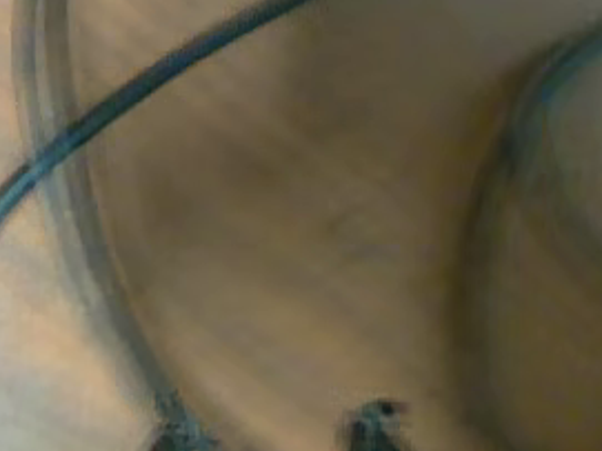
### please estimate depth for the surface at (407, 169)
Measure in cm. Digits only.
18.7

### Looking at this photo, what's the depth of the surface at (238, 78)? Measure in cm. Digits only.
16.7

### Of the two, the surface at (207, 207) and the surface at (583, 385), which is closest to the camera?
surface at (207, 207)

### Tell me the distance from the viewpoint to the surface at (418, 234). Measure in cm. Digits only.
19.0

